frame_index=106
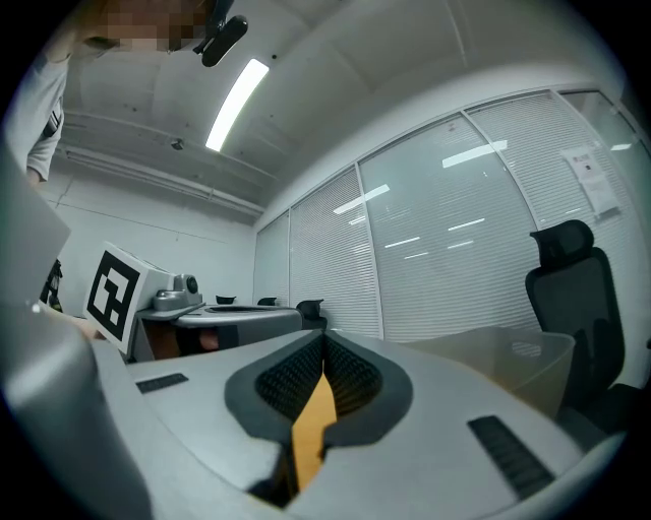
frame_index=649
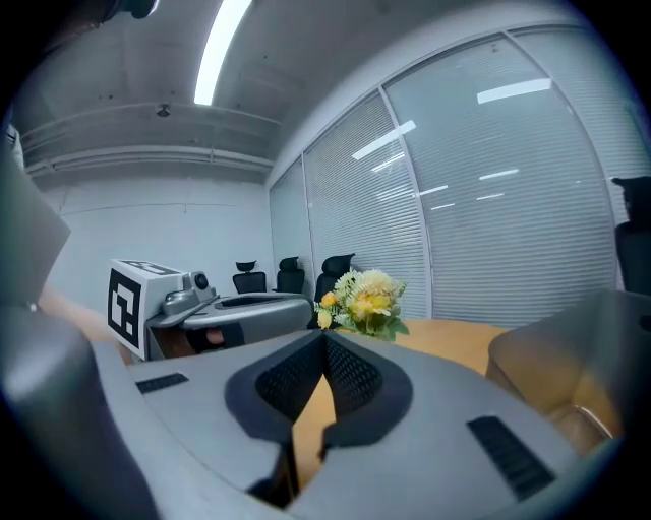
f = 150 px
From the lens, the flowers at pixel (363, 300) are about 0.25m away.
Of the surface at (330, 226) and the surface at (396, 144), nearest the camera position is the surface at (396, 144).
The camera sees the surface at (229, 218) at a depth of 2.16m.
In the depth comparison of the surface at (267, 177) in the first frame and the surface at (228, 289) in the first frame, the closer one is the surface at (228, 289) in the first frame.
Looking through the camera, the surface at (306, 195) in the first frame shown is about 1.82m away.
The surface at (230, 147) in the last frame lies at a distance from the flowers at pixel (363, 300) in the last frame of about 3.14m.
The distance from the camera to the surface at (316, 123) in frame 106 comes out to 1.95m.
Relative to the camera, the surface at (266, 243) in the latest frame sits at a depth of 2.46m.
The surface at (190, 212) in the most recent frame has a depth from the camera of 1.79m.
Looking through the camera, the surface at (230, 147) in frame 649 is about 2.04m away.
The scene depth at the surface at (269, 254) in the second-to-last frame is 2.20m.
